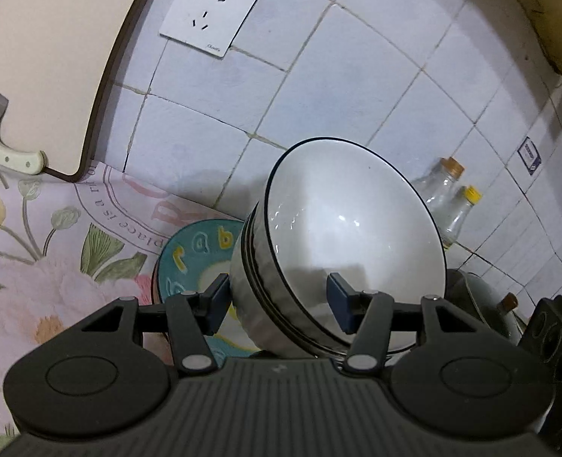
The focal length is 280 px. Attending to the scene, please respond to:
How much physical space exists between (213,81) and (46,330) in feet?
1.055

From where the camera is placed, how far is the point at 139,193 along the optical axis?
1.136ft

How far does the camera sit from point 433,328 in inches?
2.82

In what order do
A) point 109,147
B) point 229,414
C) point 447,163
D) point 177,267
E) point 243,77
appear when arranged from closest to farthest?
point 229,414, point 177,267, point 243,77, point 109,147, point 447,163

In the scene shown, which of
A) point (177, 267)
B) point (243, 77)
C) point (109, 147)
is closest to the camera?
point (177, 267)

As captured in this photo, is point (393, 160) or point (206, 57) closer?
point (206, 57)

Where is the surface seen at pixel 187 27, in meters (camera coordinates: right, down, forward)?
(-0.104, -0.224, 0.245)

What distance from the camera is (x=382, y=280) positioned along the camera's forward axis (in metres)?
0.185

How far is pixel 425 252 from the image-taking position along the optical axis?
16.7 cm

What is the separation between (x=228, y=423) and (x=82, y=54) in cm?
35.3

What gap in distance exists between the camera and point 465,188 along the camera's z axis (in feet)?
1.446

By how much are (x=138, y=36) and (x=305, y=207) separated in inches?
11.37

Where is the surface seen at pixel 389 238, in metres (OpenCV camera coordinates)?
(0.073, 0.007, 0.182)

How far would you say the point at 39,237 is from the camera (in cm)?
21.7

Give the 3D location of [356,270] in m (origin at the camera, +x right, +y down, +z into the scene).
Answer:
(0.052, 0.029, 0.188)

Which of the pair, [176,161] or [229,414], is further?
[176,161]

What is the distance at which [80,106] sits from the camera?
24.3cm

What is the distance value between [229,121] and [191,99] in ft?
0.185

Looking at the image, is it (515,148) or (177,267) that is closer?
(177,267)

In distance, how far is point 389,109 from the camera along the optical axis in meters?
0.346

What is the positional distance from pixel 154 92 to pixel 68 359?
1.097 feet

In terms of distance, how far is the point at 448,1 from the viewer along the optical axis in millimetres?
236

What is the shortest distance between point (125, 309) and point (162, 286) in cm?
15.1
